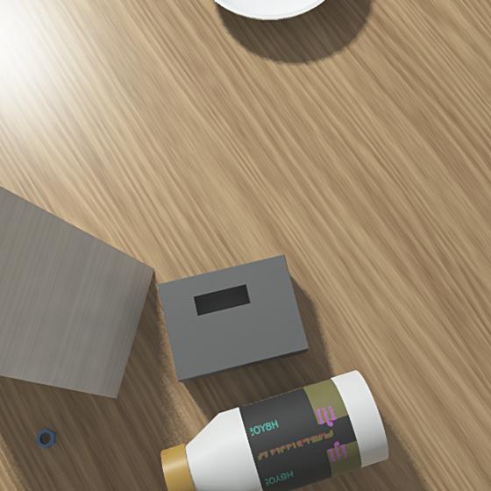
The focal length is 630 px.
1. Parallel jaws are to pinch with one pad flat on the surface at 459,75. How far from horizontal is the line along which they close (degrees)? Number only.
90
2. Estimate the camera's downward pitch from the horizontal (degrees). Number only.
76
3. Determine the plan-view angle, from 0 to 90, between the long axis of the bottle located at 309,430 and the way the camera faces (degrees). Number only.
73
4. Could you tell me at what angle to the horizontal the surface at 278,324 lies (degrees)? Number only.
0
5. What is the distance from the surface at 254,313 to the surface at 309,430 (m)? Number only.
0.07
